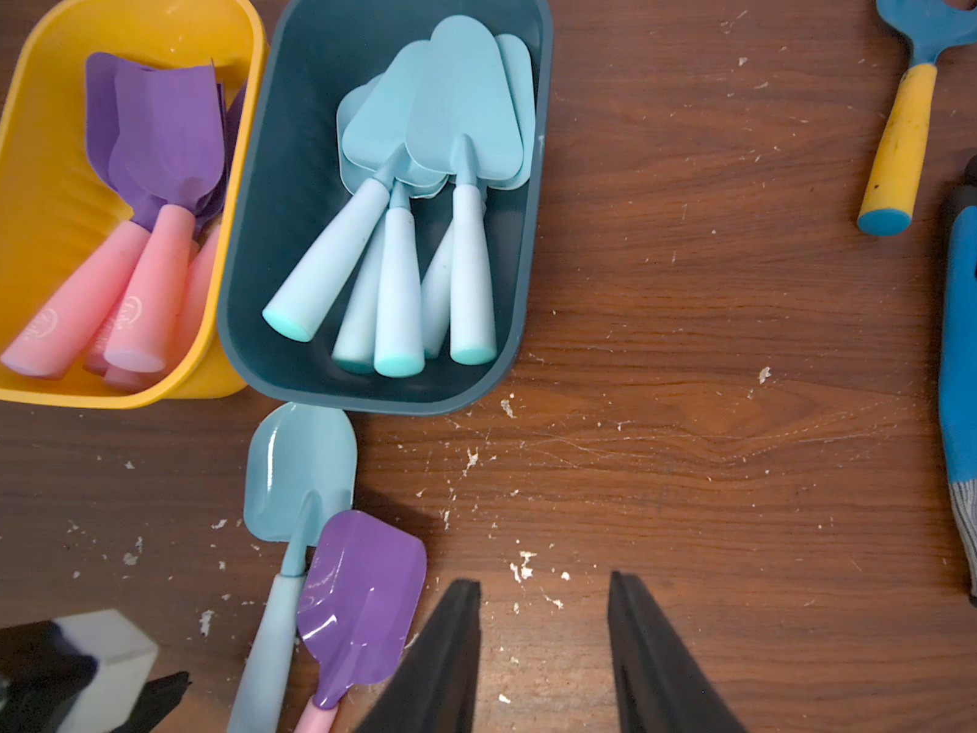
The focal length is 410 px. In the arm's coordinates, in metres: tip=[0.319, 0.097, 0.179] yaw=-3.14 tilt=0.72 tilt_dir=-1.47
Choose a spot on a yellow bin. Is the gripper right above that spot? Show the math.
Yellow bin: pixel (46, 190)
Going straight down, the gripper lands at: (557, 529)
Error right in the image ≈ -0.336 m
Error up in the image ≈ 0.195 m
Image right, in the arm's axes = (cos(yaw), sin(yaw)) = (cos(-3.14), sin(-3.14)) = (-1.000, -0.002)
Image up, in the arm's axes = (-sin(yaw), cos(yaw)) = (0.002, -1.000)
Move = error right × image right + error up × image up = -0.336 × (-1.000, -0.002) + 0.195 × (0.002, -1.000) = (0.336, -0.194) m
Goal = tip + move = (0.319, 0.097) + (0.336, -0.194) = (0.655, -0.097) m
Length of the move = √(0.336² + (-0.194)²) = 0.388 m
Lined up (within 0.02 m)? 0.388 ≥ 0.02, so no
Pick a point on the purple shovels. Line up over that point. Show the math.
Purple shovels: pixel (167, 127)
Going straight down, the gripper lands at: (557, 529)
Error right in the image ≈ -0.263 m
Error up in the image ≈ 0.239 m
Image right, in the arm's axes = (cos(yaw), sin(yaw)) = (cos(-3.14), sin(-3.14)) = (-1.000, -0.002)
Image up, in the arm's axes = (-sin(yaw), cos(yaw)) = (0.002, -1.000)
Move = error right × image right + error up × image up = -0.263 × (-1.000, -0.002) + 0.239 × (0.002, -1.000) = (0.263, -0.238) m
Goal = tip + move = (0.319, 0.097) + (0.263, -0.238) = (0.582, -0.141) m
Length of the move = √(0.263² + (-0.238)²) = 0.355 m
Lined up to begin with (within 0.02 m)? 0.355 ≥ 0.02, so no
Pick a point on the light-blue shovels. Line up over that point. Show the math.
Light-blue shovels: pixel (458, 115)
Going straight down, the gripper lands at: (557, 529)
Error right in the image ≈ -0.063 m
Error up in the image ≈ 0.243 m
Image right, in the arm's axes = (cos(yaw), sin(yaw)) = (cos(-3.14), sin(-3.14)) = (-1.000, -0.002)
Image up, in the arm's axes = (-sin(yaw), cos(yaw)) = (0.002, -1.000)
Move = error right × image right + error up × image up = -0.063 × (-1.000, -0.002) + 0.243 × (0.002, -1.000) = (0.063, -0.243) m
Goal = tip + move = (0.319, 0.097) + (0.063, -0.243) = (0.382, -0.146) m
Length of the move = √(0.063² + (-0.243)²) = 0.251 m
Lined up to begin with (within 0.02 m)? 0.251 ≥ 0.02, so no
